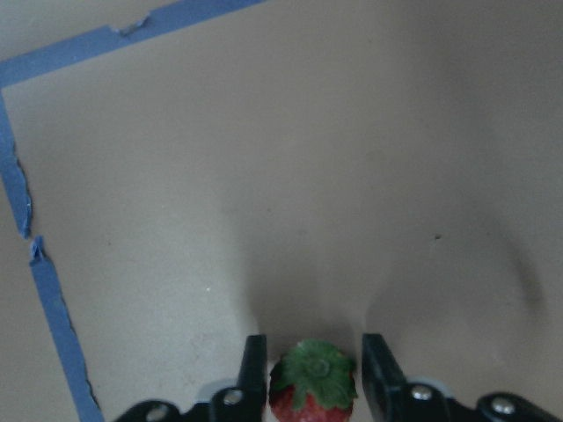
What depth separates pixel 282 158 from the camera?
0.515 ft

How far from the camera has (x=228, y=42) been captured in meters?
0.155

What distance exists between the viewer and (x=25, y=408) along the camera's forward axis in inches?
6.57

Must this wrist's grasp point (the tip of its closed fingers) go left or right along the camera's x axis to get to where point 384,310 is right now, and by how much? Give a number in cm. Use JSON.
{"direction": "right", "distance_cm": 2.8}

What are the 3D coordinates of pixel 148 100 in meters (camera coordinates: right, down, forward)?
(-0.052, -0.043, 0.158)

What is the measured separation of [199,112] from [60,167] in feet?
0.195

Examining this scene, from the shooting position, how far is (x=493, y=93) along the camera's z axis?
152 mm

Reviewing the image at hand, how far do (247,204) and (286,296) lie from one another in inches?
1.55

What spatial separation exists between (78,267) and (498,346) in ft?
0.552

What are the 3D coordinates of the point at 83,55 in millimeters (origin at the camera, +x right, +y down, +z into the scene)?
(-77, -61, 158)

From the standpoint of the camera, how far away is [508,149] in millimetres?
153

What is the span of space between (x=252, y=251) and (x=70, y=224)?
2.88 inches

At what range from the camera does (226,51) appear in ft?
0.510

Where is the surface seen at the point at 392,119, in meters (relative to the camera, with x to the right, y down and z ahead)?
(0.042, -0.035, 0.155)

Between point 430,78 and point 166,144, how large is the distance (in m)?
0.103

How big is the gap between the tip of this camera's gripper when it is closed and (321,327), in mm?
13

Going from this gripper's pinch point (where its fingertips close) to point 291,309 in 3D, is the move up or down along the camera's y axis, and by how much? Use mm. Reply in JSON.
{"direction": "up", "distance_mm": 19}

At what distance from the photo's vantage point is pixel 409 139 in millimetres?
155

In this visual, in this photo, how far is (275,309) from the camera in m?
0.161

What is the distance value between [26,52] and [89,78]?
2.7 centimetres

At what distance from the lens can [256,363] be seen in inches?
5.28

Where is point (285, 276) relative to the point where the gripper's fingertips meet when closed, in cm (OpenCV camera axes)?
(-1.1, -3.3, 0.0)
